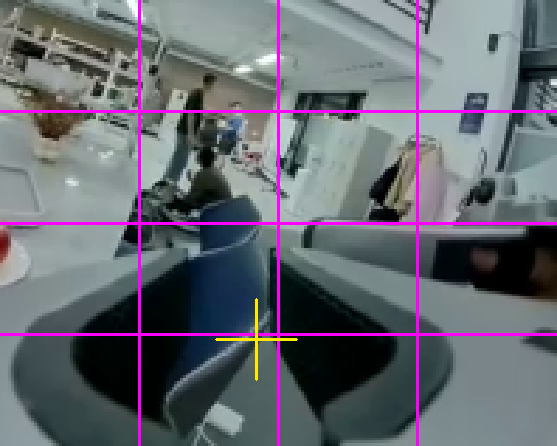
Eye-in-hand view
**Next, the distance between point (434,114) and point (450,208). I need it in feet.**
The distance is about 4.0 ft.

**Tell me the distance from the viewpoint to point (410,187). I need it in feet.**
9.9 ft from the camera.

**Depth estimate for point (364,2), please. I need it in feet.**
Its depth is about 8.9 ft.

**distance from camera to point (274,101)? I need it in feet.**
About 20.5 ft.

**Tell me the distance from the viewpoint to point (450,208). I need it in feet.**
Estimated at 10.0 ft.

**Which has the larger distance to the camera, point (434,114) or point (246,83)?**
Point (246,83).

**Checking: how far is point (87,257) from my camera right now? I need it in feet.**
Roughly 1.8 ft from the viewpoint.

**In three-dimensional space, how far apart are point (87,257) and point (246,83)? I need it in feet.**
I'd say 20.1 ft.

